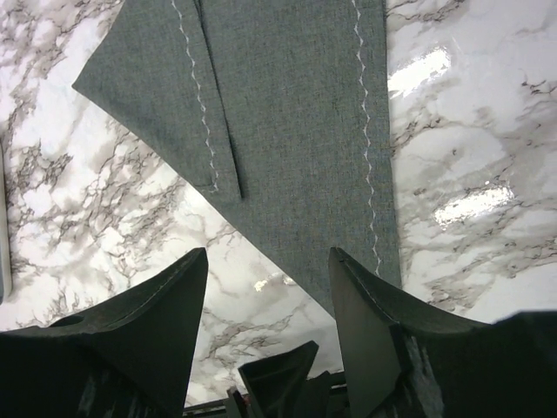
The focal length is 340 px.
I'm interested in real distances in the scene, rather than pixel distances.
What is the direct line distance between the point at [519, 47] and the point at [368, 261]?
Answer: 216 mm
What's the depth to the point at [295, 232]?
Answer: 358 mm
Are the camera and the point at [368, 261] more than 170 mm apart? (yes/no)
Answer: yes
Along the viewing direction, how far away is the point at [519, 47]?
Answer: 261 mm
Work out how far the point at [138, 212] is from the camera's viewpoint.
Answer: 426 mm
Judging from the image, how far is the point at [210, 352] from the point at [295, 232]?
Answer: 213 mm
